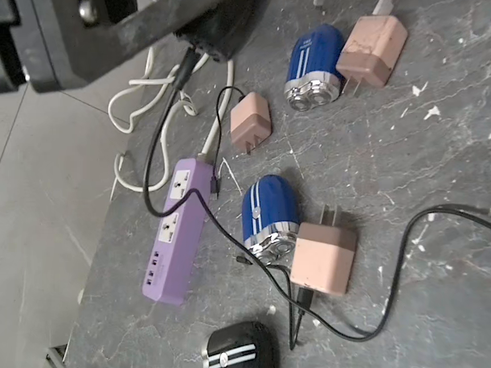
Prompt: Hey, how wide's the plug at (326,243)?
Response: About 4.5 cm.

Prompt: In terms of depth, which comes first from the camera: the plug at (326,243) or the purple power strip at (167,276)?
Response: The plug.

